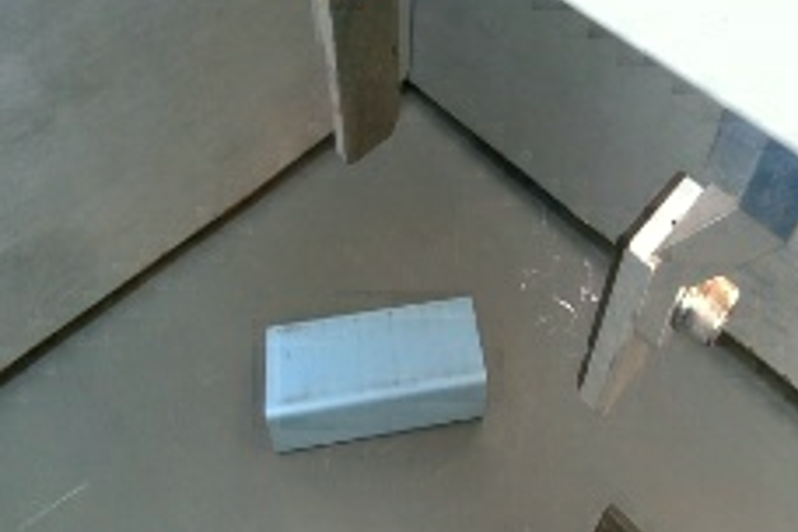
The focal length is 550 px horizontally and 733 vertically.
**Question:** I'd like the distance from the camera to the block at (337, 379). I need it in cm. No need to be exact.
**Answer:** Maybe 25 centimetres.

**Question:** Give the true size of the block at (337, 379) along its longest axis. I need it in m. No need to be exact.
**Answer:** Around 0.10 metres long.

